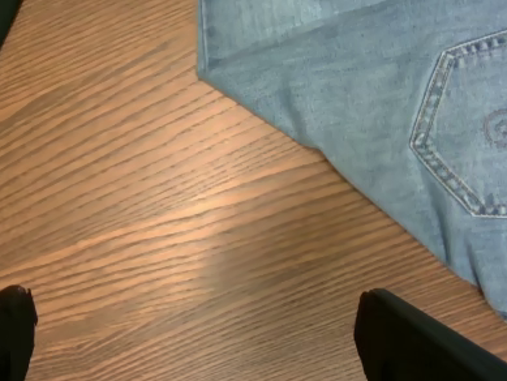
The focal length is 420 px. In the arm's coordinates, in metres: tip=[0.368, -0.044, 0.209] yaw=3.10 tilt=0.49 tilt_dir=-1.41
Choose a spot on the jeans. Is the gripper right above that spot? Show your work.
Jeans: pixel (407, 118)
Spot straight below the gripper: (227, 218)
Error right in the image ≈ 0.119 m
Error up in the image ≈ 0.070 m
Image right, in the arm's axes = (cos(yaw), sin(yaw)) = (cos(3.10), sin(3.10)) = (-0.999, 0.042)
Image up, in the arm's axes = (-sin(yaw), cos(yaw)) = (-0.042, -0.999)
Move = error right · image right + error up · image up = 0.119 · (-0.999, 0.042) + 0.070 · (-0.042, -0.999) = (-0.122, -0.065) m
New position = tip + move = (0.368, -0.044) + (-0.122, -0.065) = (0.246, -0.109) m
Distance to move = √((-0.122)² + (-0.065)²) = 0.138 m
Lined up (within 0.02 m)? 0.138 ≥ 0.02, so no
